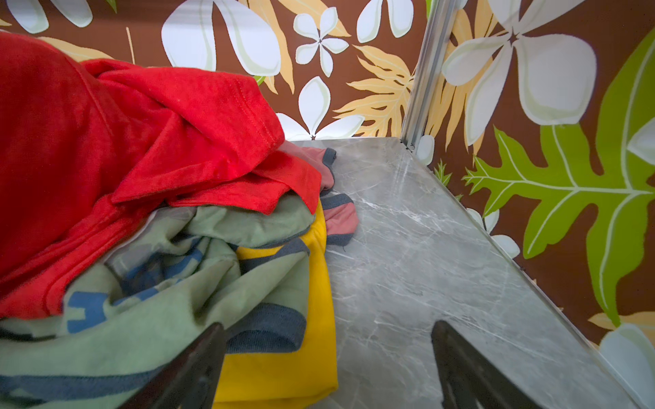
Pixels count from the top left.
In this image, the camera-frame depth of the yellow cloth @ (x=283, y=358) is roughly 15.8 cm.
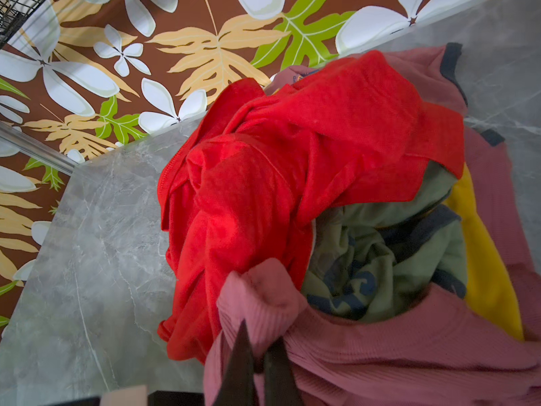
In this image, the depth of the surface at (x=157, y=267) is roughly 38.4 cm.
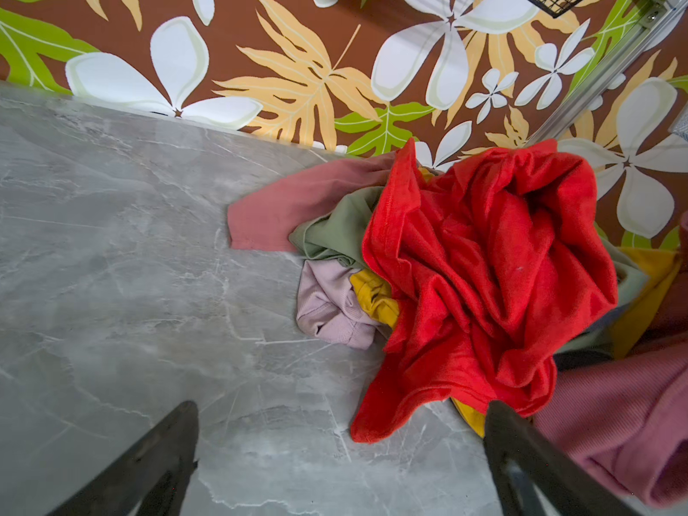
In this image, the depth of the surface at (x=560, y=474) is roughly 6.4 cm.
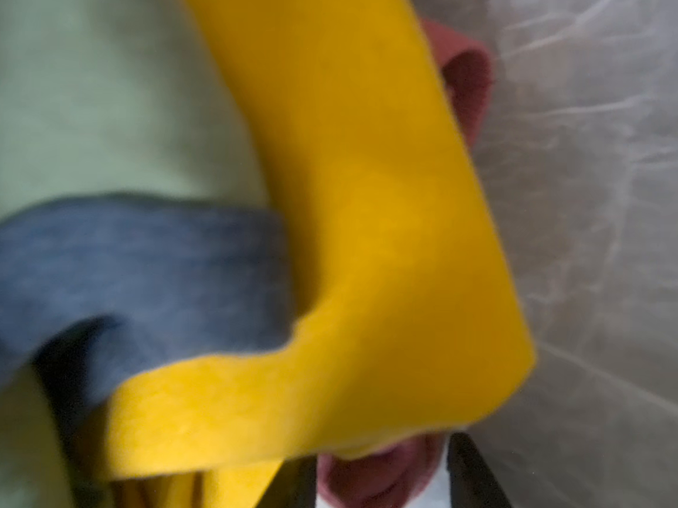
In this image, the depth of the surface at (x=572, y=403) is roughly 8.3 cm.
